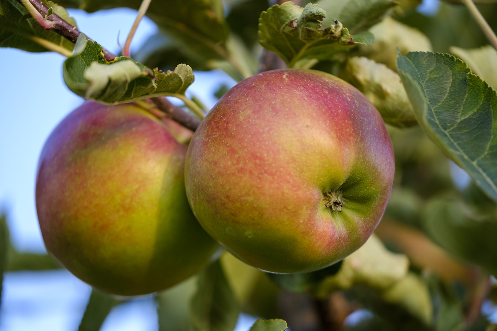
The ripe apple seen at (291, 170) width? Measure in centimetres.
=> 7.9 cm.
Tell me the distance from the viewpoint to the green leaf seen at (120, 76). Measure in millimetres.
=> 258 mm.
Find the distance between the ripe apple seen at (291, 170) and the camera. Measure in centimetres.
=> 26.9 cm.
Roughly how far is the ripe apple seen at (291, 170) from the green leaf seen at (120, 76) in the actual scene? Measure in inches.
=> 2.7 in.
